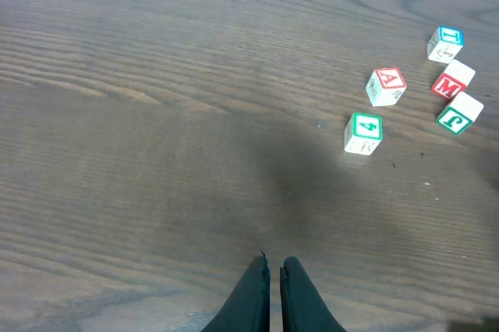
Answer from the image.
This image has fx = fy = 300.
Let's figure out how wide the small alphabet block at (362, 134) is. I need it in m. Probably around 0.038 m.
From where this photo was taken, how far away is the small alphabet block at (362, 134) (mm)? Around 295 mm.
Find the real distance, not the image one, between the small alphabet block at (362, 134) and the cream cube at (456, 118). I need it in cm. Somewhere around 12.1 cm.
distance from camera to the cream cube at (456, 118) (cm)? About 32.8 cm.
